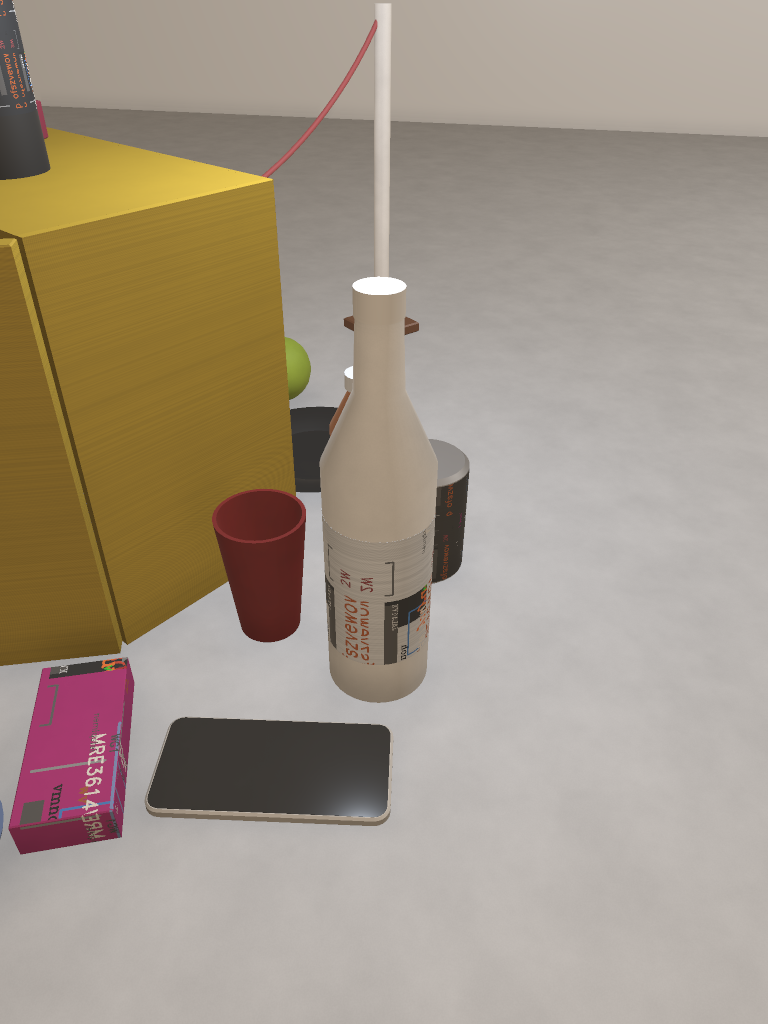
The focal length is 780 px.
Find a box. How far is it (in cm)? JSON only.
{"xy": [75, 757], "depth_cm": 49.9}
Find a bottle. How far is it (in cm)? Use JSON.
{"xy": [378, 512], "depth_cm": 47.4}
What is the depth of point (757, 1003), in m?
0.411
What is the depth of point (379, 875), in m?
0.466
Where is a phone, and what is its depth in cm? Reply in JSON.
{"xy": [273, 771], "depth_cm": 51.6}
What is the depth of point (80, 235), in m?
0.461
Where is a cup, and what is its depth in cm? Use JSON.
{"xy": [263, 563], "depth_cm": 56.7}
